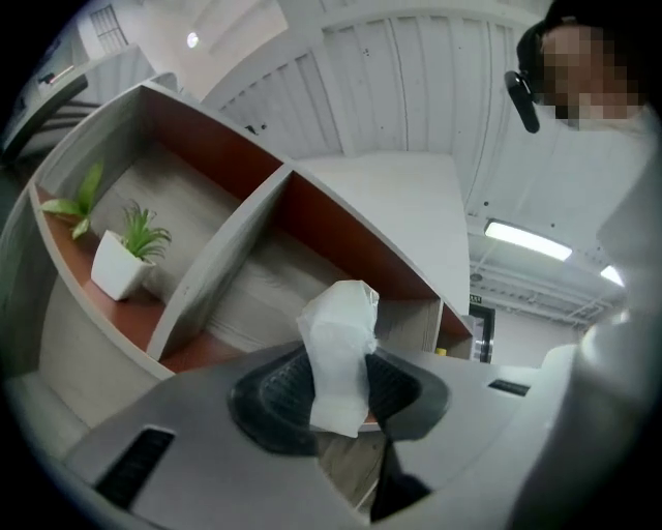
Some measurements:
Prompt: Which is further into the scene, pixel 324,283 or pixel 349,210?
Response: Pixel 324,283.

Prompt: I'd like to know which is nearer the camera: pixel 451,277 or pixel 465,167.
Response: Pixel 451,277.

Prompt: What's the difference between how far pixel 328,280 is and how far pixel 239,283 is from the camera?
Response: 7.6 cm.

